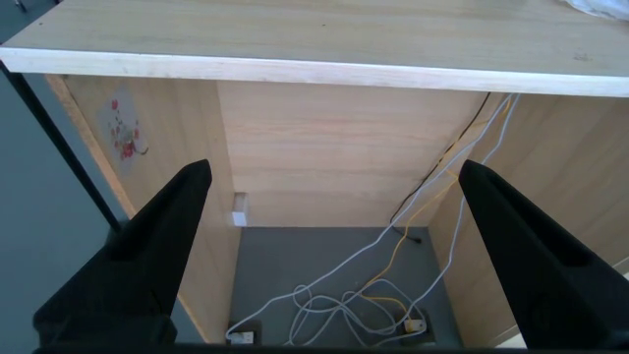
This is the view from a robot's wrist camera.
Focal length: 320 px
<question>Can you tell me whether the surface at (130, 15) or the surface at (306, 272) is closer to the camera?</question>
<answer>The surface at (130, 15)</answer>
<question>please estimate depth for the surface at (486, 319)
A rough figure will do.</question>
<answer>932 millimetres</answer>
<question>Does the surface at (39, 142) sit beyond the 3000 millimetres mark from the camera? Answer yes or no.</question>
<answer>No</answer>
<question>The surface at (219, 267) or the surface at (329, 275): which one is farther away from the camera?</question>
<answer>The surface at (329, 275)</answer>
